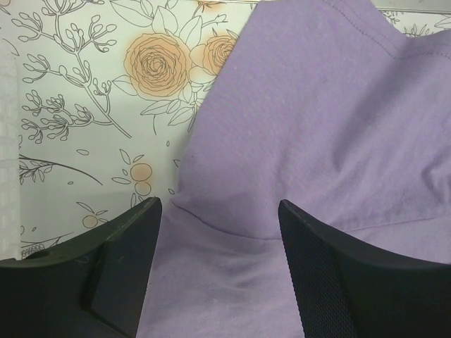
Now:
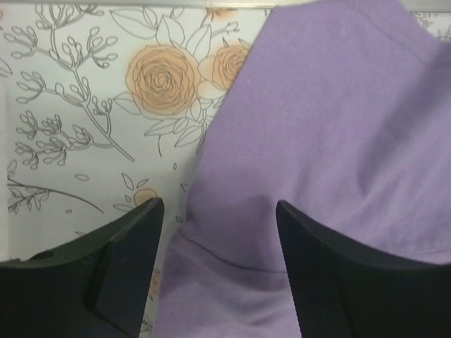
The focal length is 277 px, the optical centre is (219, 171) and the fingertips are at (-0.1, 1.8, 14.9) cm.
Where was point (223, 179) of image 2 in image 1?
[211, 155]
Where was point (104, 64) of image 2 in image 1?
[104, 49]
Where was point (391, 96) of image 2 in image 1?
[362, 84]
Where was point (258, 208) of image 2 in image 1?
[243, 182]
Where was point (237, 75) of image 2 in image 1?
[225, 62]
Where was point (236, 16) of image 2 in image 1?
[224, 9]
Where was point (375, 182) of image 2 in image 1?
[348, 161]
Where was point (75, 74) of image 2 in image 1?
[77, 58]
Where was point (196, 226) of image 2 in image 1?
[187, 196]
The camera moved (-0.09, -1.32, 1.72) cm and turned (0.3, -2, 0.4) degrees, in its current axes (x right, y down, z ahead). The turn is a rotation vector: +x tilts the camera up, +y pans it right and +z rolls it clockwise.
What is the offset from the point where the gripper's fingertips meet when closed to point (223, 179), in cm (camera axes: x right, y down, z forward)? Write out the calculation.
In image 1: (211, 155)
Lens distortion: small
Without the rotation = (211, 155) rotated by (-0.3, 2, -0.4) degrees = (221, 156)
Parallax in y = 156 - 179 = -23 px
Pixels from centre = 156 - 171 = -15 px
Depth = (focal length × move down - pixels from centre × move ahead) / parallax = (277 × (-1.32) - (-15) × 1.72) / (-23) = (-365.64 - (-25.8)) / (-23) = -339.84 / (-23) = 14.8 cm
Right of the camera = (x - centre x) × depth / focal length = (223 - 219) × 14.8 / 277 = 0.2 cm
Down from the camera = (y - centre y) × depth / focal length = (179 - 171) × 14.8 / 277 = 0.4 cm
From the fingertips = (right, down, depth) - fingertips = (0.2, 0.4, 14.8) - (-0.1, 1.8, 14.9) = (0.3, -1.4, -0.1) cm
Is that point where the fingertips would close? maybe
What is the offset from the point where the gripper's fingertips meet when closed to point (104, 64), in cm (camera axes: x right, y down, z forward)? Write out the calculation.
In image 1: (104, 49)
Lens distortion: small
Without the rotation = (104, 49) rotated by (-0.3, 2, -0.4) degrees = (115, 53)
Parallax in x = 115 - 104 = 11 px
Pixels from centre = 115 - 219 = -104 px
Depth = (focal length × move right - pixels from centre × move ahead) / parallax = (277 × (-0.09) - (-104) × 1.72) / 11 = (-24.93 - (-178.88)) / 11 = 153.95 / 11 = 14.0 cm
Right of the camera = (x - centre x) × depth / focal length = (104 - 219) × 14.0 / 277 = -5.8 cm
Down from the camera = (y - centre y) × depth / focal length = (64 - 171) × 14.0 / 277 = -5.4 cm
From the fingertips = (right, down, depth) - fingertips = (-5.8, -5.4, 14.0) - (-0.1, 1.8, 14.9) = (-5.7, -7.2, -0.9) cm
Is that point where the fingertips would close? no
